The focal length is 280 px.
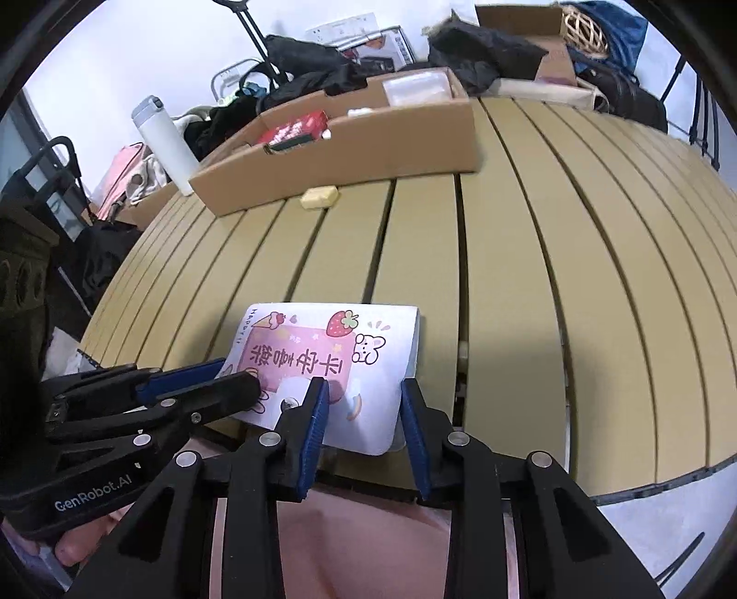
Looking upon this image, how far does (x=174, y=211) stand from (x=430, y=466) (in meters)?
0.562

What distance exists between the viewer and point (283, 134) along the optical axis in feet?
1.106

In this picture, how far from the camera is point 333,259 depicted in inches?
8.04

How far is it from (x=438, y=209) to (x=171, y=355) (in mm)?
254

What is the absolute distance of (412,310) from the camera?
13.0cm

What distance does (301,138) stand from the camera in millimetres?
299

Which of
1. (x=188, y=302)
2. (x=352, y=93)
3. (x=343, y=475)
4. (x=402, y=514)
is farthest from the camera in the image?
(x=352, y=93)

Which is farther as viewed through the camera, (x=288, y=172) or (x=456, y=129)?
(x=288, y=172)

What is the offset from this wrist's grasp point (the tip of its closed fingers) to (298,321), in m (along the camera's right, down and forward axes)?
(-0.035, -0.032, 0.016)

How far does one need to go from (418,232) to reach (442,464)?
16.1cm

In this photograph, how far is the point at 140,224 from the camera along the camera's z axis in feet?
2.307

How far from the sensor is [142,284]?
0.302 metres

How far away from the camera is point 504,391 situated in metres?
0.121

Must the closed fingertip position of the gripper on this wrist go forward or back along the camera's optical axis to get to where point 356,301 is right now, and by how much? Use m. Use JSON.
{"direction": "forward", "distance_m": 0.047}

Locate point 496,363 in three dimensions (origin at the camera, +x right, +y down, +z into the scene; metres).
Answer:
(0.067, 0.026, 0.130)

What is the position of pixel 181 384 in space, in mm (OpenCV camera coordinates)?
(-96, 38, 124)

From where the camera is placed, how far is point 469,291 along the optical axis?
15.8cm

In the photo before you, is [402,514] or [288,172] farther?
[288,172]

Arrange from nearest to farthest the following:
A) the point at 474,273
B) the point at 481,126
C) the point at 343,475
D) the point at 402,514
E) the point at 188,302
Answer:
the point at 402,514, the point at 343,475, the point at 474,273, the point at 188,302, the point at 481,126

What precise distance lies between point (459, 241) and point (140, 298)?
0.368m

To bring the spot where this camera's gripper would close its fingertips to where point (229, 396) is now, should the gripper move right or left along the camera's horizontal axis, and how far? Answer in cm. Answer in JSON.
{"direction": "left", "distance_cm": 6.3}

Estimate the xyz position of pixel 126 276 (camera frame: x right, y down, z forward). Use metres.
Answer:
(-0.400, -0.061, 0.351)

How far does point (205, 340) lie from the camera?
0.200 meters

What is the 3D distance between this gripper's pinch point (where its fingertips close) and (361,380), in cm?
1.3

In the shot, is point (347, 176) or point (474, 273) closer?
point (474, 273)

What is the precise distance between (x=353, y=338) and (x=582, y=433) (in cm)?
12.3

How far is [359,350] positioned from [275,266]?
129mm
